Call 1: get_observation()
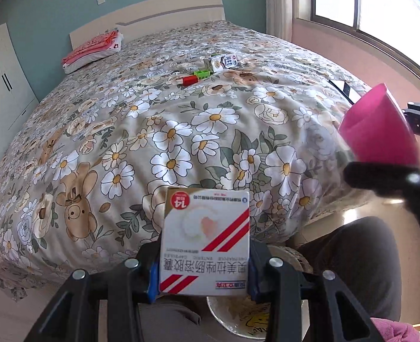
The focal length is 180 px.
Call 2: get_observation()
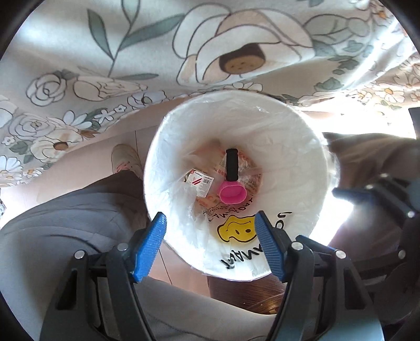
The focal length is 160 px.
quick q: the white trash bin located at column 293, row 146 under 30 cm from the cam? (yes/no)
yes

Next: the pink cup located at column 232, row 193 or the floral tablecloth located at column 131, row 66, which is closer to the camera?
the floral tablecloth

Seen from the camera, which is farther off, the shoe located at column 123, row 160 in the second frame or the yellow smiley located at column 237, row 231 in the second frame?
the shoe

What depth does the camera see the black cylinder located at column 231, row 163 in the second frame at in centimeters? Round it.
about 43 cm

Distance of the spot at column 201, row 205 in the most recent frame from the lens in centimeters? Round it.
about 38 cm

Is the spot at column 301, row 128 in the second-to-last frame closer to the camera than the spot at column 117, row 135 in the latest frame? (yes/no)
yes

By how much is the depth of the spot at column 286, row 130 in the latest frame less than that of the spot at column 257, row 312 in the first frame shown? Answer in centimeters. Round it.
22 cm

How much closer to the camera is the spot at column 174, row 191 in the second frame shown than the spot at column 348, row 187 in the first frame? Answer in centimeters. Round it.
5 cm

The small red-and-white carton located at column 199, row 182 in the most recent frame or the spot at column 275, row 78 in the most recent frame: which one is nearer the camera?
the spot at column 275, row 78 in the most recent frame

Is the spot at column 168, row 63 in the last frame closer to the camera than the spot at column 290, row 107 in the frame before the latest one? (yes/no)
yes

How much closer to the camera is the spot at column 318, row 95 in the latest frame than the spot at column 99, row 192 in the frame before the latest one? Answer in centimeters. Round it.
11 cm

